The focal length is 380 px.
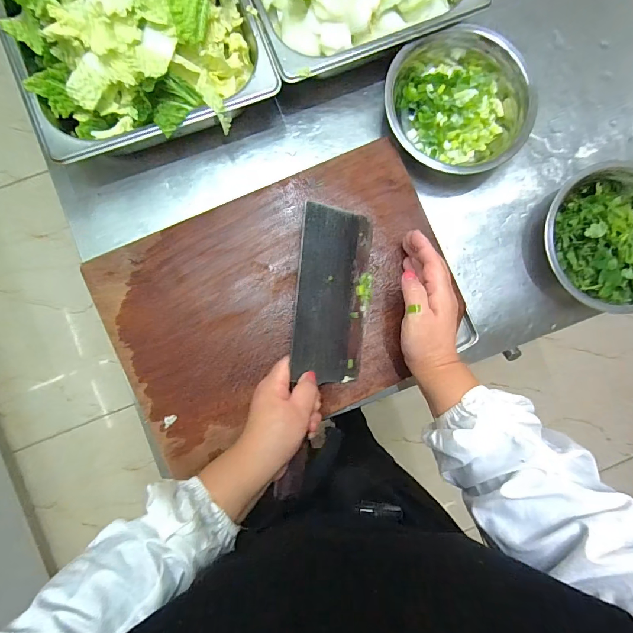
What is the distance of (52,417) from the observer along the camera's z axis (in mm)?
1174

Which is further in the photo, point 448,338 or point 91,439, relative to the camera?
point 91,439

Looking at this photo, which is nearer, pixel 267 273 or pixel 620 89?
pixel 267 273

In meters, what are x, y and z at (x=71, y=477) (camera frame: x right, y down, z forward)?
(-0.762, 0.502, 1.189)

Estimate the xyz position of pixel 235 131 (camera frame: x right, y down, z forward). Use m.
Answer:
(-0.103, -0.237, 0.488)

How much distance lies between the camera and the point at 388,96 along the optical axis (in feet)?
1.437

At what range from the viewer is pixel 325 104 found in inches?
19.20

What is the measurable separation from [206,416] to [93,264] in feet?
0.702

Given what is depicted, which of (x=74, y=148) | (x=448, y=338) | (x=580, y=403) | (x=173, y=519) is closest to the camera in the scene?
(x=173, y=519)

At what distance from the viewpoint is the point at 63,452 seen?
1.181 m

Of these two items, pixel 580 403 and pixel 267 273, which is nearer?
pixel 267 273

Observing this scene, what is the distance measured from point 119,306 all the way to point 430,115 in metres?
0.437

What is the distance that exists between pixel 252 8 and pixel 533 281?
1.510 ft

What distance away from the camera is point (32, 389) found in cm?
116.0

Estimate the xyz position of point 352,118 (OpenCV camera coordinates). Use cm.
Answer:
(4.6, -25.2, 48.5)

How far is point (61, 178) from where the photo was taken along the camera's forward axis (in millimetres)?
458

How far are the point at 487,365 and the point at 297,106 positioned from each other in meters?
1.129

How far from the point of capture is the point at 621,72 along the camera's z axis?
1.637 feet

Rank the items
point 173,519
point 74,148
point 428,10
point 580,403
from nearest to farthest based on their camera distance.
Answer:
1. point 173,519
2. point 74,148
3. point 428,10
4. point 580,403

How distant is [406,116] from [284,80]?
0.540 feet

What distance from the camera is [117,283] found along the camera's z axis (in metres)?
0.438

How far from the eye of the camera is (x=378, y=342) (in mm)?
451

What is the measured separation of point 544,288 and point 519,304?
39 millimetres
